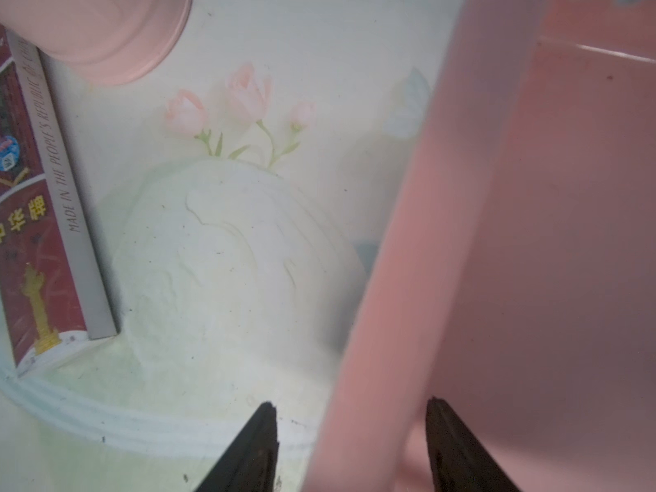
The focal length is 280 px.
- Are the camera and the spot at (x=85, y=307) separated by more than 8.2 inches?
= Nope
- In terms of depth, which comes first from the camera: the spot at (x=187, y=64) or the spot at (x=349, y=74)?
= spot at (x=349, y=74)
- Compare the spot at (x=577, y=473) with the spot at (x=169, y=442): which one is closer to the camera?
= spot at (x=577, y=473)
